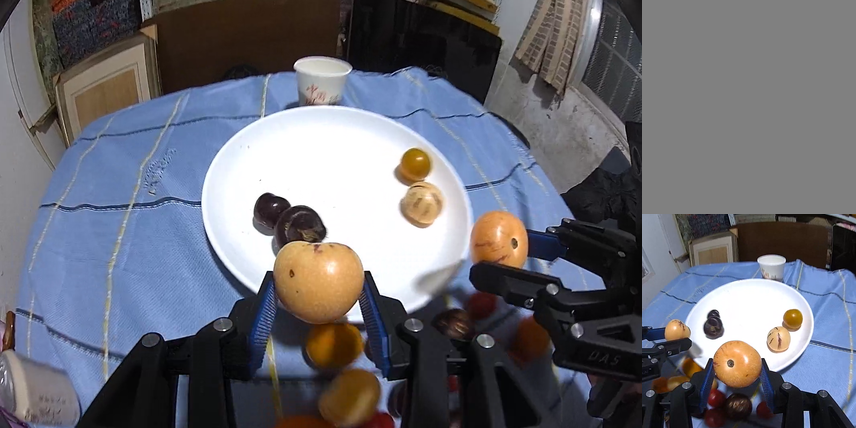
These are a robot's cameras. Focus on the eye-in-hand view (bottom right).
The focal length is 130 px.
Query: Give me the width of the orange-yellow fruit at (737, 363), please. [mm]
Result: 41 mm
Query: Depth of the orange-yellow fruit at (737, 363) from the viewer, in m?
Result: 0.096 m
